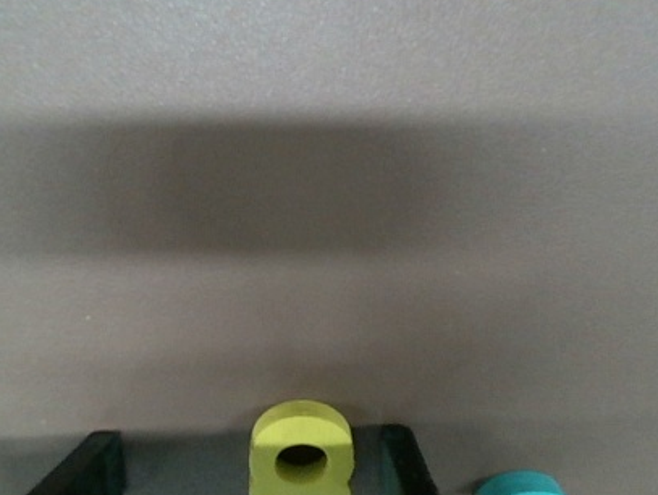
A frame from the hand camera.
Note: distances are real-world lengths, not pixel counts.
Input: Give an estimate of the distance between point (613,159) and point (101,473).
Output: 133 mm
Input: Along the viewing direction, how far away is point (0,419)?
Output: 141 mm
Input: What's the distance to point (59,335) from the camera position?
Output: 137 mm
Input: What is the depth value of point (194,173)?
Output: 130 mm
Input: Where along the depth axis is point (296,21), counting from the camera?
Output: 124 mm
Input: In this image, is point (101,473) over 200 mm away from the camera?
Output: no
